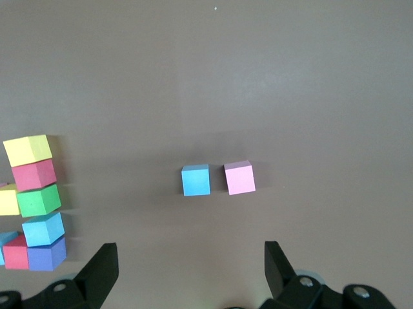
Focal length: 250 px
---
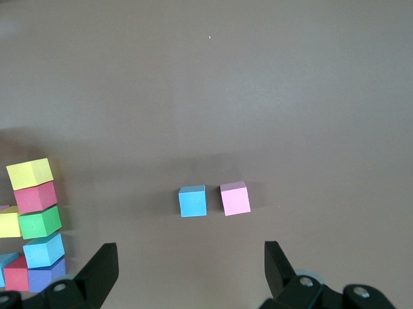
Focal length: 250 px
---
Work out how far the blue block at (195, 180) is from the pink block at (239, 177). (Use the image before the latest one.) 100 mm.
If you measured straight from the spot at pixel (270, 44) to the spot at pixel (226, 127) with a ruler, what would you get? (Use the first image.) 213 mm.
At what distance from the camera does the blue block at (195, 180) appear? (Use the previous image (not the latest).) 570 mm.
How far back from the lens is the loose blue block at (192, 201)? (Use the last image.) 587 mm.
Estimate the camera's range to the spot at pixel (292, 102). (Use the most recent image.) 603 mm.
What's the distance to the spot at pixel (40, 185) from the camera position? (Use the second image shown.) 606 mm.
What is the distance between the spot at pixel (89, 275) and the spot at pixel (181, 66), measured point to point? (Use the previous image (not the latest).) 535 mm.
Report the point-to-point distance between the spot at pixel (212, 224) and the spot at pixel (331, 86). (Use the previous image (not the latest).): 444 mm.
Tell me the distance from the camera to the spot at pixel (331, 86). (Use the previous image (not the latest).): 577 mm.
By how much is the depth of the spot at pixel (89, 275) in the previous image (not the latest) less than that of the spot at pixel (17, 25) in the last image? 484 mm.
